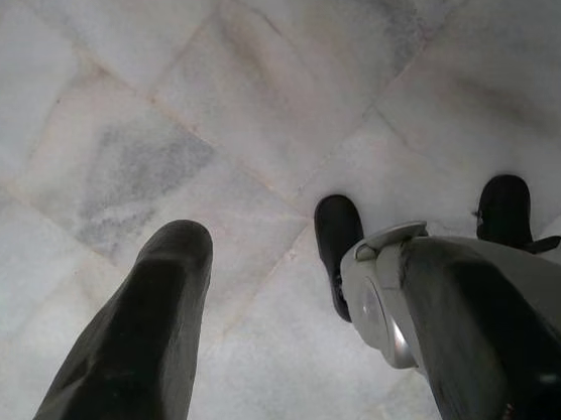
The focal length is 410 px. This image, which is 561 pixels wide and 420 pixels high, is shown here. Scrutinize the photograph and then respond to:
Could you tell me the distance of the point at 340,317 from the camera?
2.131 ft

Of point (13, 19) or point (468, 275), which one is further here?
point (13, 19)

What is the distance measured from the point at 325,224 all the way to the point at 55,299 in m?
0.46

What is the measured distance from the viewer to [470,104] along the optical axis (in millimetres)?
610

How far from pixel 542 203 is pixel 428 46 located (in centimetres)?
28.9

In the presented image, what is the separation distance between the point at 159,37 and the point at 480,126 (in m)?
0.50

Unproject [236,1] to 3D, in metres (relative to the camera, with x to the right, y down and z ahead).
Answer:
(-0.066, -0.315, 0.609)

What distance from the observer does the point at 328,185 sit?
63.1 cm

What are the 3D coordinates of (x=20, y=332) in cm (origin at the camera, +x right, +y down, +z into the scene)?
(-43.4, 20.6, 67.4)

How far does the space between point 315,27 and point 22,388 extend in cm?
75.7

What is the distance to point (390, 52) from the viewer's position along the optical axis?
60.7cm

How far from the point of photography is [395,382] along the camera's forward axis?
656mm

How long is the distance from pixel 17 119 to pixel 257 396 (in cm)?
58.9

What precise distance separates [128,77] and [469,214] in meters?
0.56

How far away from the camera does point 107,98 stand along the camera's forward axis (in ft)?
2.07

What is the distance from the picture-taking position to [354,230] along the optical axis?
610mm

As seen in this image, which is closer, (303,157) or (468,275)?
(468,275)

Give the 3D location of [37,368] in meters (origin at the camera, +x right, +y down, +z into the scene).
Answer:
(-0.407, 0.266, 0.679)

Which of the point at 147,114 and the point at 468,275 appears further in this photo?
the point at 147,114

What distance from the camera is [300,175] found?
0.63 metres

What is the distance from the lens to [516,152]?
0.61 m
